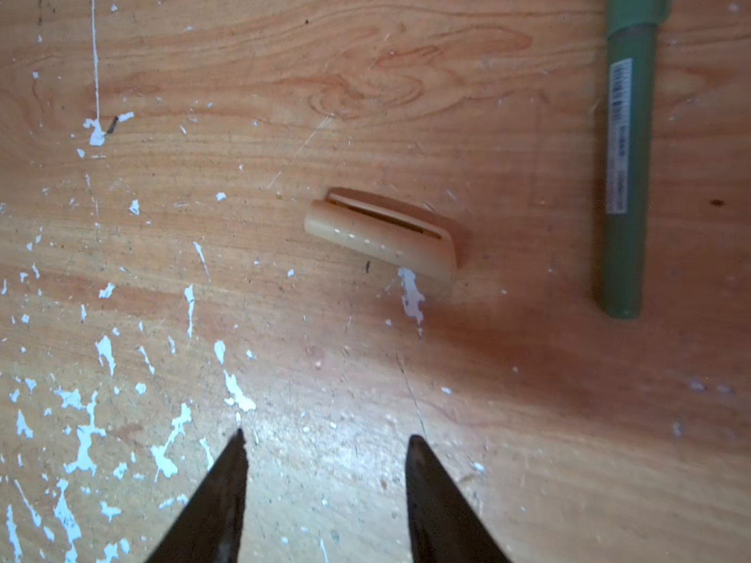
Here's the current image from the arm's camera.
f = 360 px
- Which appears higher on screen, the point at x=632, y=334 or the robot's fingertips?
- In the picture, the point at x=632, y=334 appears higher than the robot's fingertips.
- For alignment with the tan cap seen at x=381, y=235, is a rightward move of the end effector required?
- yes
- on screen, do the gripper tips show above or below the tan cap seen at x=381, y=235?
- In the picture, the gripper tips are below the tan cap seen at x=381, y=235.
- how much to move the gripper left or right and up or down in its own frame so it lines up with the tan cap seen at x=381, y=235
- Shift 2 cm to the right and 3 cm up.
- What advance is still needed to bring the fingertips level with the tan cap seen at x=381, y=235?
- 6 cm or so.
